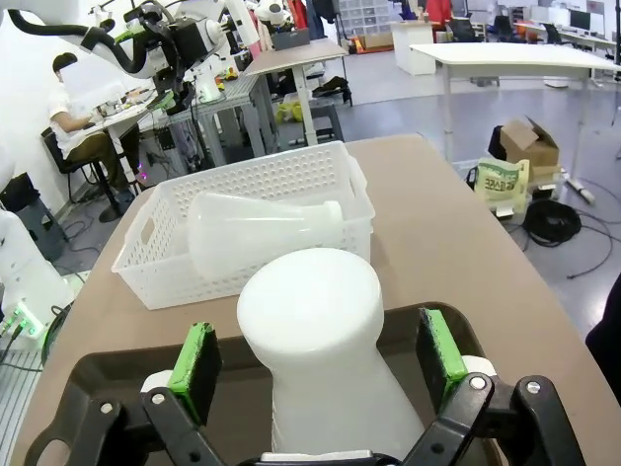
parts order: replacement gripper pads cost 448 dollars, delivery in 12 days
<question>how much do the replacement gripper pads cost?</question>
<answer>the replacement gripper pads cost 448 dollars.</answer>
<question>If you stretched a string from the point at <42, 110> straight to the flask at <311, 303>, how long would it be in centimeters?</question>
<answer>385.4 cm</answer>
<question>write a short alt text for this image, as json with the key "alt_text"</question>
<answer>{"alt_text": "a robot gripper with green-tipped fingers over a table in a lab, with a white bottle-shaped object between them and another in a white basket"}</answer>
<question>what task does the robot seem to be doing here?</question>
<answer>moving white bottle-shaped objects between containers</answer>
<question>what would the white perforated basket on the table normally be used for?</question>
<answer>holding and organizing items</answer>
